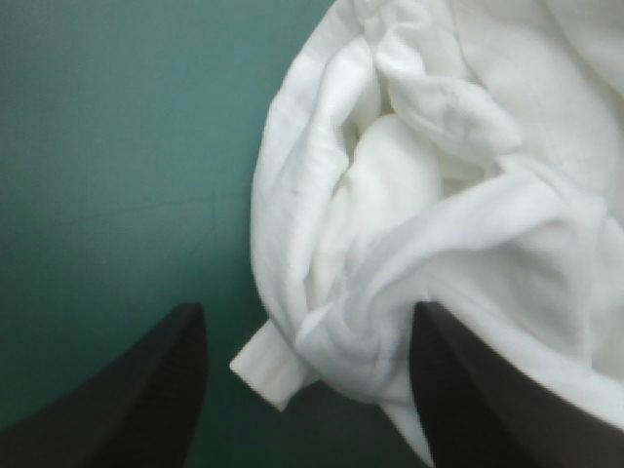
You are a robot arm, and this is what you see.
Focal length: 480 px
In the wrist camera view, aligning the jaws with the cloth @ (441, 160) takes a move of 0.04 m right and 0.04 m up.
The along-axis distance from the fingertips to the cloth @ (441, 160) works out to 0.03 m.
